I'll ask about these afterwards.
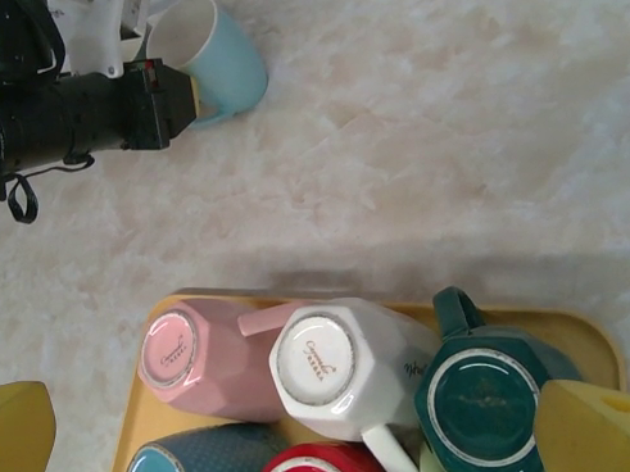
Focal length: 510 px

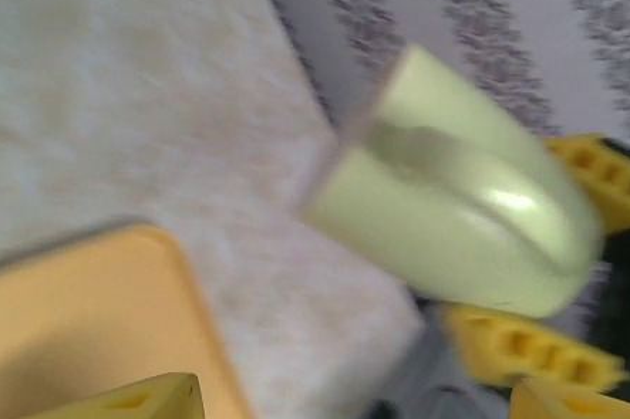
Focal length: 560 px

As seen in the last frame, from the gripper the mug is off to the right.
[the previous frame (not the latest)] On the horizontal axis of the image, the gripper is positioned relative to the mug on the right.
